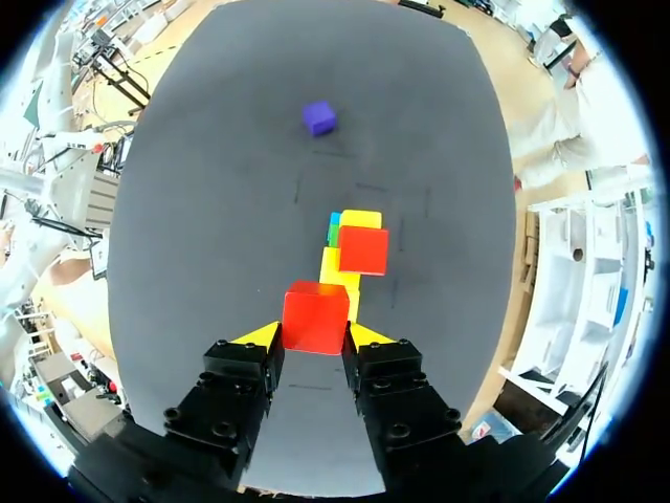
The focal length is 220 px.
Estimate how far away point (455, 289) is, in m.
0.253
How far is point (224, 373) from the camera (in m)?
0.066
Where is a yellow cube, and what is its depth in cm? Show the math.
Position in the image: (352, 217)
Endpoints: (340, 218), (381, 219)
Size in pixels = sqrt((381 - 340)^2 + (219 - 218)^2) = 41 px
Actual size ≈ 3.2 cm
Distance from the camera = focal length * actual size / size in pixels = 220 * 3.2 / 41 = 17.2 cm
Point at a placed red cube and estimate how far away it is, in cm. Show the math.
Position in the image: (363, 245)
Endpoints: (340, 249), (386, 252)
Size in pixels = sqrt((386 - 340)^2 + (252 - 249)^2) = 46 px
Actual size ≈ 3.0 cm
Distance from the camera = focal length * actual size / size in pixels = 220 * 3.0 / 46 = 14.3 cm
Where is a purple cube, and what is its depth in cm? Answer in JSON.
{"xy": [319, 117], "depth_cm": 22.9}
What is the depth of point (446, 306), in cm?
25.2
